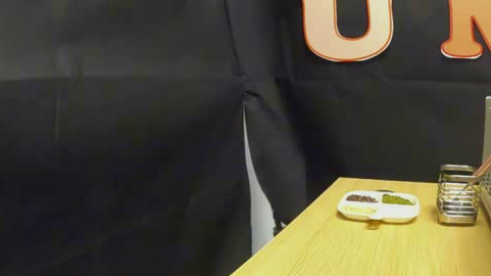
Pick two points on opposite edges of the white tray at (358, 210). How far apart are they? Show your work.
Actual size: about 17.2 cm
Edges: (338, 204), (419, 208)
Apparent size = sqrt((419 - 338)^2 + (208 - 204)^2) = 81 px
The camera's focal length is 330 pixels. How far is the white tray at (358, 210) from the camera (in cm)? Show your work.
Distance = focal length * actual size / apparent size = 330 * 17.2 / 81 = 70.1 cm
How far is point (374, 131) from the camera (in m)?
0.970
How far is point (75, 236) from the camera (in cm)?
53.8
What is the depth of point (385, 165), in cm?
98.5
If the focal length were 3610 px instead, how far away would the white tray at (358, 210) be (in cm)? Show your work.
Distance = focal length * actual size / apparent size = 3610 * 17.2 / 81 = 766.6 cm
